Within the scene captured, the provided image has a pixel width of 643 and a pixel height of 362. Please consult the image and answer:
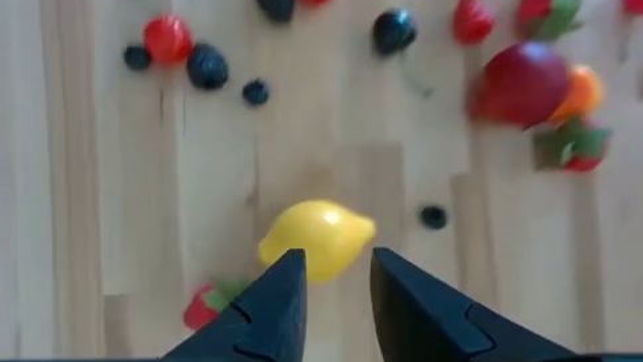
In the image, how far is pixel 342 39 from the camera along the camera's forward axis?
0.267m

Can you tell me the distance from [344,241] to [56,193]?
161mm

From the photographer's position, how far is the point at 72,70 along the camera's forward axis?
24.0cm

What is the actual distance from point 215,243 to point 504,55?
0.194m

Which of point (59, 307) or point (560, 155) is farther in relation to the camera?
point (560, 155)

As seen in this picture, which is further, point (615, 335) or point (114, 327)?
point (615, 335)

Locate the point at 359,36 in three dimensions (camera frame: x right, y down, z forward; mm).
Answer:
(23, -87, 269)

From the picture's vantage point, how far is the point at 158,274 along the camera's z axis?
24.1 cm

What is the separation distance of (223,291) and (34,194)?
118 millimetres

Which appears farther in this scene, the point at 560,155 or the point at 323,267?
the point at 560,155

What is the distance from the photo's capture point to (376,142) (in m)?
0.267

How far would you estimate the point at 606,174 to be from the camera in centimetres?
29.1

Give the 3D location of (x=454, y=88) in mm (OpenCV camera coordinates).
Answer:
(82, -57, 277)

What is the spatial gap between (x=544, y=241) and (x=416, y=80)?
13.1 cm

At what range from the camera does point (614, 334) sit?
28.5 centimetres

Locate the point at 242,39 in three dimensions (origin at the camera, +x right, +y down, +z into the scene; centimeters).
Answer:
(-4.7, -8.3, 25.7)

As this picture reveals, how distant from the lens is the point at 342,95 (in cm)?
26.5

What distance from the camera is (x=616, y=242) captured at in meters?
0.289

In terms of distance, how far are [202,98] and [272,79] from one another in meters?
0.043

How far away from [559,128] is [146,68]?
0.811ft

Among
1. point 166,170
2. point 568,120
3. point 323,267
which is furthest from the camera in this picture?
point 568,120

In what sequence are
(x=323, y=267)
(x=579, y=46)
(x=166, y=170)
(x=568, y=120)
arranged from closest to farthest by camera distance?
(x=323, y=267) → (x=166, y=170) → (x=568, y=120) → (x=579, y=46)

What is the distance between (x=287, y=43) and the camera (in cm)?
26.1
